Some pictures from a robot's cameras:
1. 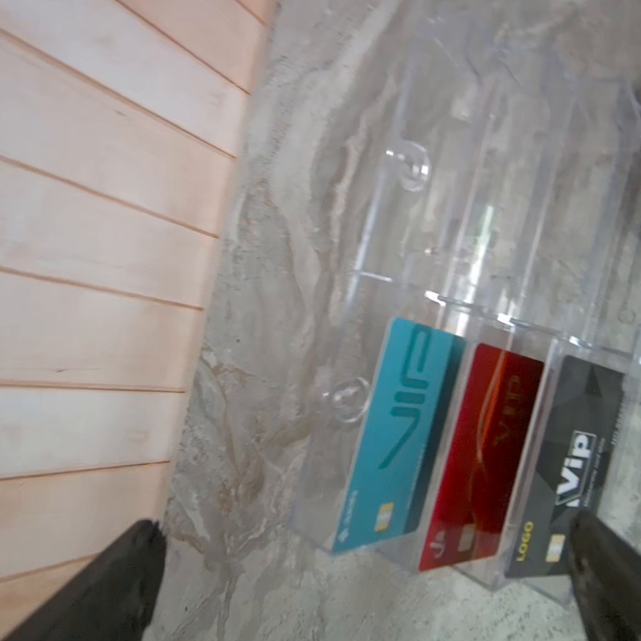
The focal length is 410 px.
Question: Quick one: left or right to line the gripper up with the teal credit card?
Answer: right

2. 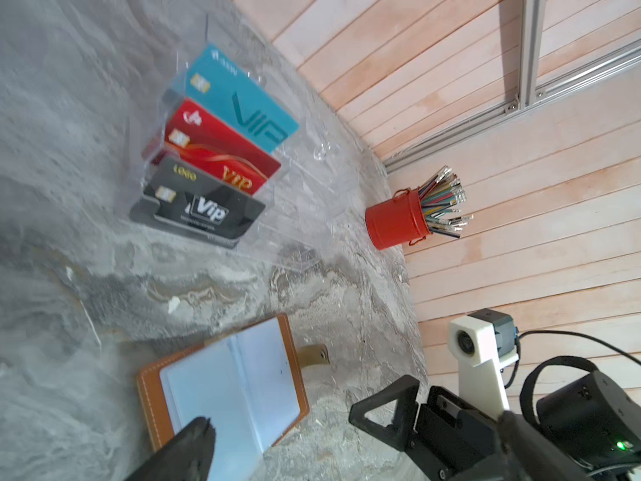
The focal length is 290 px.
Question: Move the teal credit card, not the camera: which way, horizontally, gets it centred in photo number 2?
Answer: right

